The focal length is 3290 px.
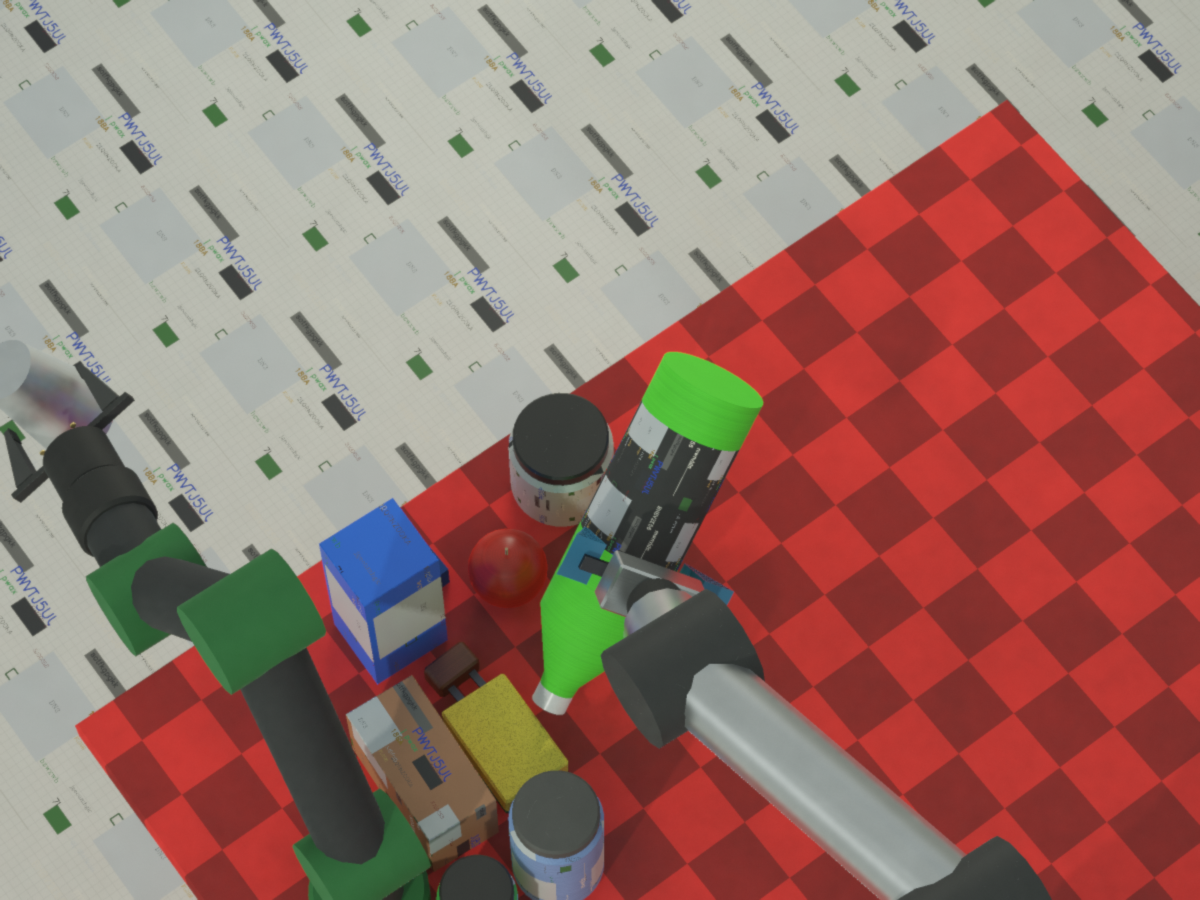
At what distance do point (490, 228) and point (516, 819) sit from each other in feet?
3.983

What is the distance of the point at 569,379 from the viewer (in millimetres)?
3571

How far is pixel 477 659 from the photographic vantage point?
2737 millimetres

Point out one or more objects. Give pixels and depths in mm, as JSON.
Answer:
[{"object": "box", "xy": [423, 771], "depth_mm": 2633}, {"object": "charger", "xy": [453, 671], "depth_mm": 2730}]

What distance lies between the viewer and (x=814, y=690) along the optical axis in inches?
108.23

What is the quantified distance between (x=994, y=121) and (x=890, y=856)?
0.888 m

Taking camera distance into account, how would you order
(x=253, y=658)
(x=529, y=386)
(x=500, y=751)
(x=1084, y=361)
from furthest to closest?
(x=529, y=386)
(x=1084, y=361)
(x=500, y=751)
(x=253, y=658)

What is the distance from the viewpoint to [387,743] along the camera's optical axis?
8.673 ft

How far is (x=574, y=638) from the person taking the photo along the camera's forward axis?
2.649 metres

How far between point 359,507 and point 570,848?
101.4 cm

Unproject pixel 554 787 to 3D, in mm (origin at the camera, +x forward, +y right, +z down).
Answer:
(2572, -36, 264)

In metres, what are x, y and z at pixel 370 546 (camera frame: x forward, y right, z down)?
(2.619, -0.183, 0.077)

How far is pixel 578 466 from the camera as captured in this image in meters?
2.732

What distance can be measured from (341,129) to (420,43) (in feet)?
0.468

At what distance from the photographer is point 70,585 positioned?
346.8cm

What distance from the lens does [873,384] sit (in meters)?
2.870

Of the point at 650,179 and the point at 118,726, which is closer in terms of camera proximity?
the point at 118,726

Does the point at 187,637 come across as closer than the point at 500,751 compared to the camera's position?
Yes
